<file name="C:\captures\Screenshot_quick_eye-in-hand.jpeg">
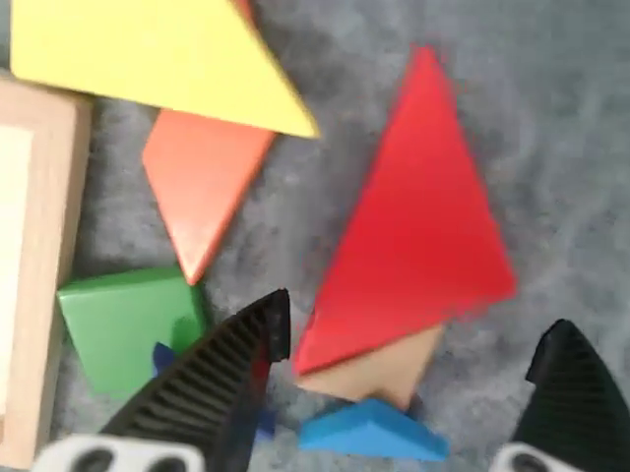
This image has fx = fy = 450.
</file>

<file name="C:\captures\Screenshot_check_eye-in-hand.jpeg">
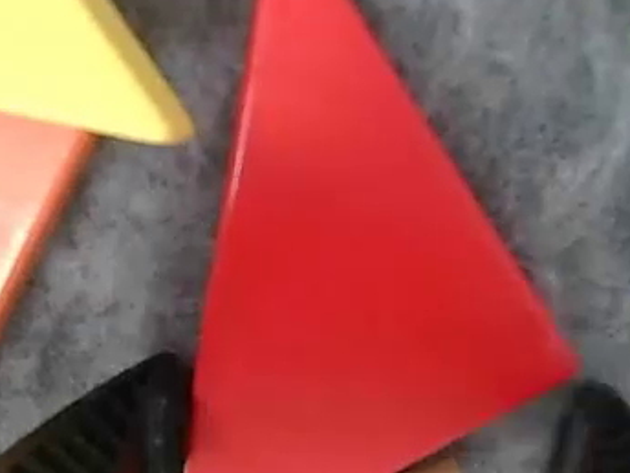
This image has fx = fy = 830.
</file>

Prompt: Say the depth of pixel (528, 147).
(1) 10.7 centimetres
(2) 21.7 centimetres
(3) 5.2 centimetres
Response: 1

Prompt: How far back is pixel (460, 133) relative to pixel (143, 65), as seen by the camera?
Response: 2.3 centimetres

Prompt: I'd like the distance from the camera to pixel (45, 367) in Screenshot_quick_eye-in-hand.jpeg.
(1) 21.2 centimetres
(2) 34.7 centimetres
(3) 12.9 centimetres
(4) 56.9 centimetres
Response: 3

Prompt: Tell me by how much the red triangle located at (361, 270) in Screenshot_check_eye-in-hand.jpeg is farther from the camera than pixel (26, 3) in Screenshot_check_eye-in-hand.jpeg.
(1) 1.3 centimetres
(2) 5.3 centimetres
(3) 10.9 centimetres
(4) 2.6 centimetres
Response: 4

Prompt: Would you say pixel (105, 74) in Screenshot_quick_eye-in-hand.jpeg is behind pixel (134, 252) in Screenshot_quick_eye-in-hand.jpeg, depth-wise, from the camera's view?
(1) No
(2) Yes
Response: 1

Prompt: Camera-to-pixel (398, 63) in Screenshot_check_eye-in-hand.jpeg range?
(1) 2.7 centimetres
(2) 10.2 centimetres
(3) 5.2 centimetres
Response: 2

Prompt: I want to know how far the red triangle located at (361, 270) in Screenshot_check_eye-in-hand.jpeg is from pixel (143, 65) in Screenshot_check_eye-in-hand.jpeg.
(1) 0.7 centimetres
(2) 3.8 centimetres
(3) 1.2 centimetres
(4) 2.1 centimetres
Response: 2

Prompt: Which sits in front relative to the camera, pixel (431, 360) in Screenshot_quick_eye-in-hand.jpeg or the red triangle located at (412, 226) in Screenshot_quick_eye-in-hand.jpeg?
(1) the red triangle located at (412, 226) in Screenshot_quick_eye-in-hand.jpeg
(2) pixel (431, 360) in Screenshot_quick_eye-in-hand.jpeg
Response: 1

